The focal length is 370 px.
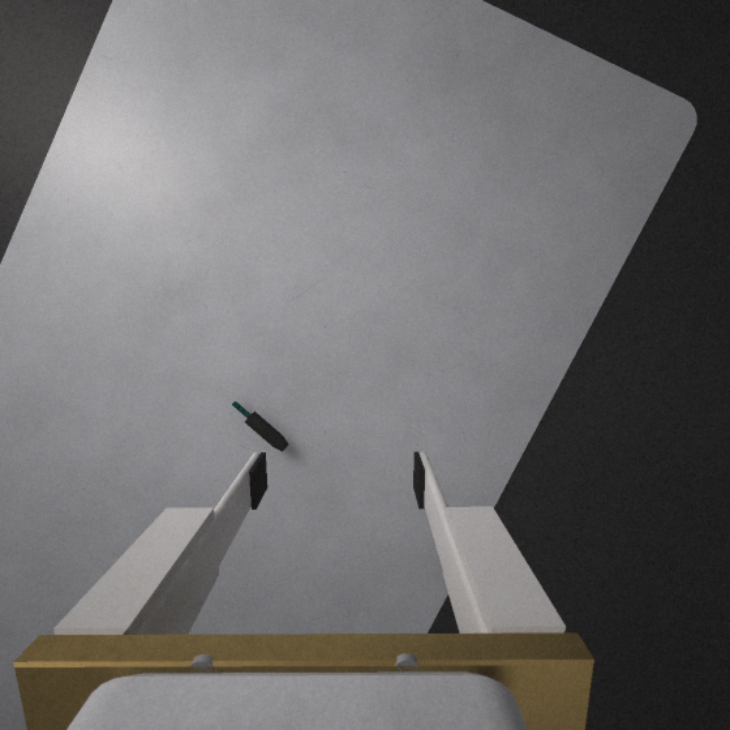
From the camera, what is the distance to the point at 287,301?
241mm

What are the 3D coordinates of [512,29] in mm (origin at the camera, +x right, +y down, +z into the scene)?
(91, -206, 229)

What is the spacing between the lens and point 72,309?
246mm

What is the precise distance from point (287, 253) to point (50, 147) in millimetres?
169

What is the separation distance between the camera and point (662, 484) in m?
0.24

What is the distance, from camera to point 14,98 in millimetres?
242

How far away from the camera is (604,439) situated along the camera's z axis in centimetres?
24.0

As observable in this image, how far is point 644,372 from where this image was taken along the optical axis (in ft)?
0.78

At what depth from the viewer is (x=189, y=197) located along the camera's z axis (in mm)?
240

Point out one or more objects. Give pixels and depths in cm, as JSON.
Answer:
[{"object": "plug", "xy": [262, 428], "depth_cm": 23.6}]

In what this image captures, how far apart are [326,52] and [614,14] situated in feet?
0.58

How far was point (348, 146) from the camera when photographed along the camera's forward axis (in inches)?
9.27

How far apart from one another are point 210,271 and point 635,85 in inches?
11.37

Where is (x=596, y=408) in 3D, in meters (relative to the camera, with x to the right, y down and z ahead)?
(0.149, 0.028, 0.239)

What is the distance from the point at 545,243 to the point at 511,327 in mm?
57
